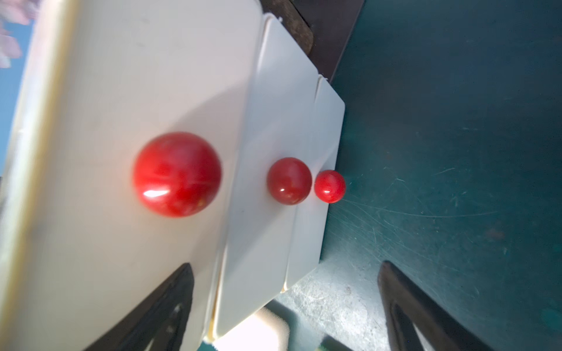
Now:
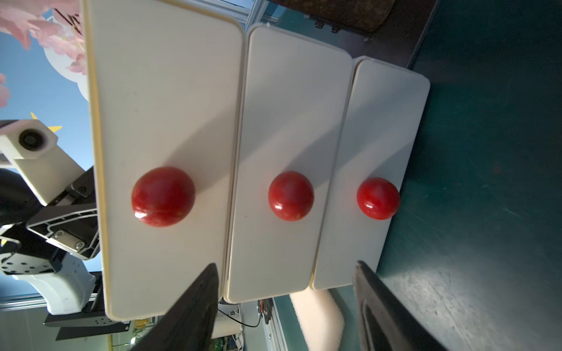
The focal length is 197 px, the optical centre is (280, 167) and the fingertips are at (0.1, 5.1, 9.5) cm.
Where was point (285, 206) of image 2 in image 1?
[291, 188]
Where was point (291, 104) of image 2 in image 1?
[285, 97]
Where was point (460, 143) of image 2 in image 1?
[367, 144]
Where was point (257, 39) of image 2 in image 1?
[272, 30]
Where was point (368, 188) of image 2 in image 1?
[324, 177]
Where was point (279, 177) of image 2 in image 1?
[279, 162]
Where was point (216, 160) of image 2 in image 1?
[227, 137]
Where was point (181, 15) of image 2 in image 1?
out of view
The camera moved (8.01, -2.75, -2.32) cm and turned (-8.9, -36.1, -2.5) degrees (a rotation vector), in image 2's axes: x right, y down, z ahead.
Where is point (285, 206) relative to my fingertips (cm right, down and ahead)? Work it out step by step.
Match in image 1: (291, 188)
Lens distortion: small
With the camera's turn undone = (291, 188) rotated by (8.9, 36.1, 2.5) degrees = (440, 162)
Disparity in x = 440 - 285 = 155 px
Pixels from centre = 440 - 280 = 160 px
Depth = (focal length * move right - pixels from centre * move ahead) / disparity = (197 * 8.01 - 160 * (-2.32)) / 155 = (1577.97 - (-371.2)) / 155 = 1949.17 / 155 = 12.6 cm
Right of the camera = (x - centre x) * depth / focal length = (285 - 280) * 12.6 / 197 = 0.3 cm
Down from the camera = (y - centre y) * depth / focal length = (206 - 167) * 12.6 / 197 = 2.5 cm
Offset = (right, down, depth) - fingertips = (0.3, 2.5, 12.6) - (0.1, 5.1, 9.5) = (0.2, -2.6, 3.1) cm
Is that point where the fingertips would close? no
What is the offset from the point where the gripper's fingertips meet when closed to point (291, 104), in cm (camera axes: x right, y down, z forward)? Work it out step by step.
Match in image 1: (285, 97)
Lens distortion: small
With the camera's turn undone = (285, 97) rotated by (8.9, 36.1, 2.5) degrees = (445, 37)
Disparity in x = 445 - 291 = 154 px
Pixels from centre = 445 - 280 = 165 px
Depth = (focal length * move right - pixels from centre * move ahead) / disparity = (197 * 8.01 - 165 * (-2.32)) / 154 = (1577.97 - (-382.8)) / 154 = 1960.77 / 154 = 12.7 cm
Right of the camera ≈ 0.7 cm
Down from the camera ≈ -3.7 cm
Offset = (right, down, depth) - fingertips = (0.7, -3.7, 12.7) - (0.1, 5.1, 9.5) = (0.6, -8.8, 3.2) cm
Is that point where the fingertips would close? no
